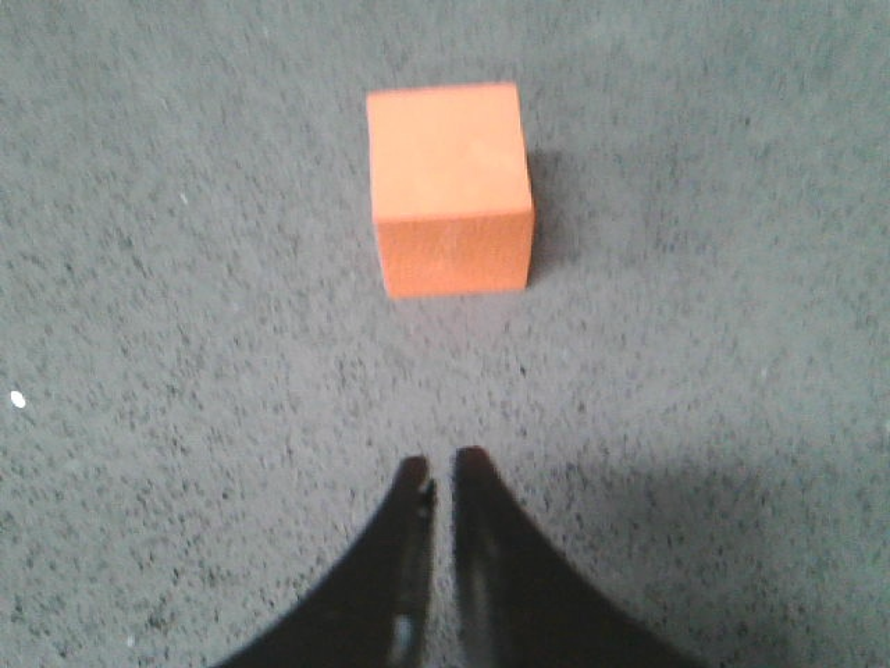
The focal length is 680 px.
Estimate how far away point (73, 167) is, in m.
0.332
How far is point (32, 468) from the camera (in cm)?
26.2
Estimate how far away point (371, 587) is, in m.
0.074
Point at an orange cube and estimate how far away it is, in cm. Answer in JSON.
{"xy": [452, 208], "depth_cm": 24.1}
